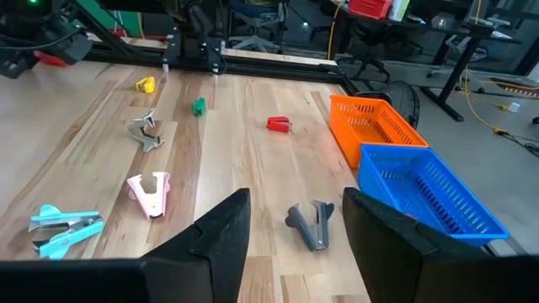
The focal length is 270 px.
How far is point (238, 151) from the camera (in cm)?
41.6
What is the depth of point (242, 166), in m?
0.389
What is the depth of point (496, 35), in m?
2.370
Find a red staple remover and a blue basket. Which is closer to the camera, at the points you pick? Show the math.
Red staple remover: pixel (280, 124), depth ≈ 47.1 cm
Blue basket: pixel (405, 177), depth ≈ 41.1 cm
Depths: 41.1 < 47.1
Closer to the camera: blue basket
